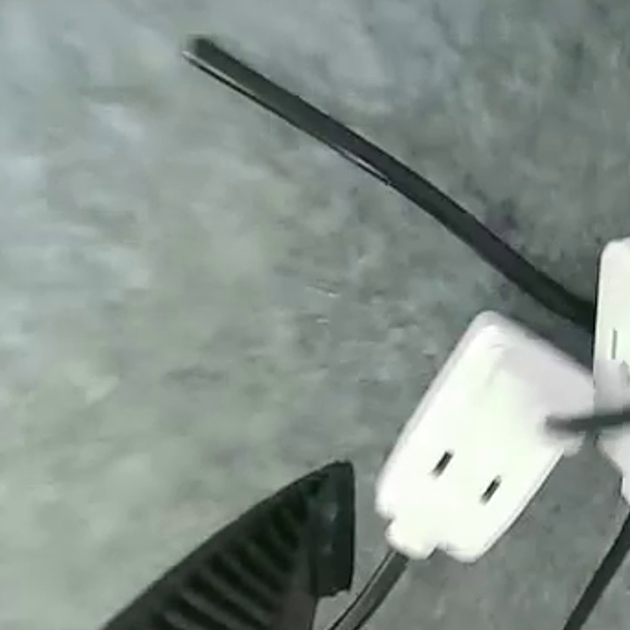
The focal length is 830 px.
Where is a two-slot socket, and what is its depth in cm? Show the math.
Location: (471, 443)
Endpoints: (408, 558), (550, 345)
Apparent size = √((550 − 408)² + (558 − 345)²) = 256 px
True size ≈ 5.8 cm
Distance from the camera = focal length × true size ÷ apparent size = 830 × 5.8 ÷ 256 = 18.8 cm
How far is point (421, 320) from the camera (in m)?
0.185
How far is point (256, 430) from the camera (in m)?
0.194
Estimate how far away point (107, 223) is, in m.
0.177
